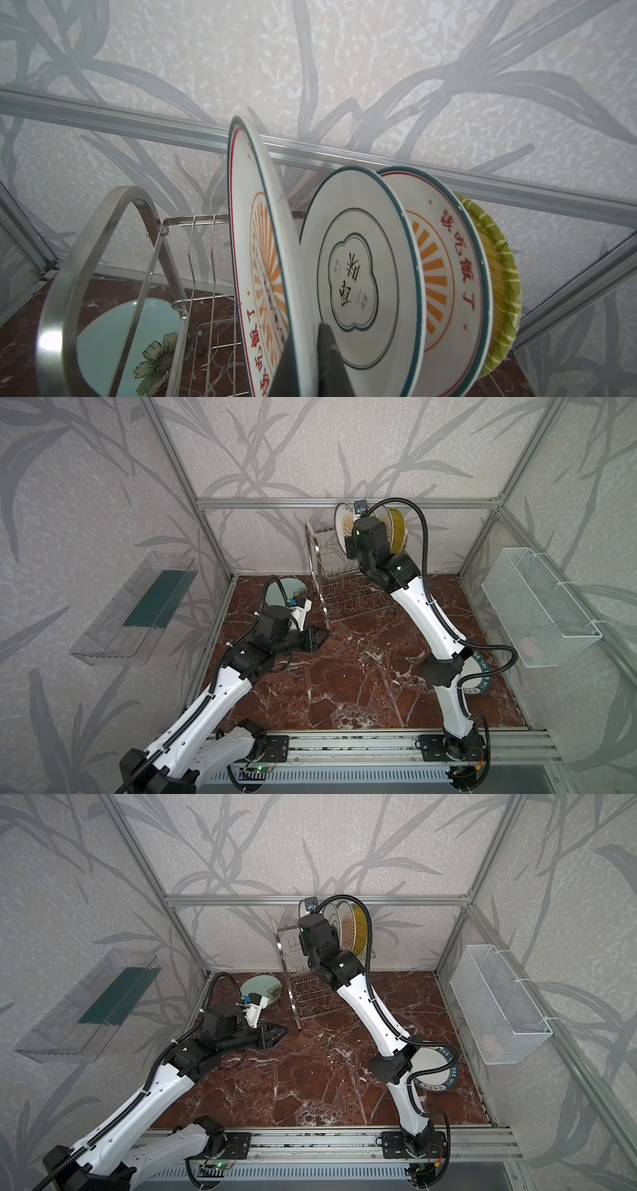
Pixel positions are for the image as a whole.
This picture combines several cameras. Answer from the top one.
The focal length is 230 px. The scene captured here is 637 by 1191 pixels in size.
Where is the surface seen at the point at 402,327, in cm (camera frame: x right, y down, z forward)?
(5.4, 8.0, 15.6)

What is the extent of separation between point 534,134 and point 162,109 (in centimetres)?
55.7

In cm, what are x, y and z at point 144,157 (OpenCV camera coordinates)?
(-31.0, -6.7, 40.2)

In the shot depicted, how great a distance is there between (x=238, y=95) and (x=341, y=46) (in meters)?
0.16

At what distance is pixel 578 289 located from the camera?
20.05 inches

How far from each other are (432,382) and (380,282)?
0.242ft

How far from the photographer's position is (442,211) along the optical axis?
192mm

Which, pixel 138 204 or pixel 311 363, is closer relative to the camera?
pixel 311 363

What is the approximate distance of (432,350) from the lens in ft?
0.62

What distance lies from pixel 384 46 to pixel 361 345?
316mm

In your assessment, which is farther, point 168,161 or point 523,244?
point 523,244

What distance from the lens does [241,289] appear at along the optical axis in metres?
0.20

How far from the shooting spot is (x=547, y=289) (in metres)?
0.55

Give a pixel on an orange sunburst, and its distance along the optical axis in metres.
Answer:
(258, 243), 0.168 metres

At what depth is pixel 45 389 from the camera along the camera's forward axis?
0.393 ft

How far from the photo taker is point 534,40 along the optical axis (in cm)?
29.4

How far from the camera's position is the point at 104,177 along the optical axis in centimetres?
42.8

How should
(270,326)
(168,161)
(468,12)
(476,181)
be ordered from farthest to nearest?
(168,161)
(476,181)
(468,12)
(270,326)
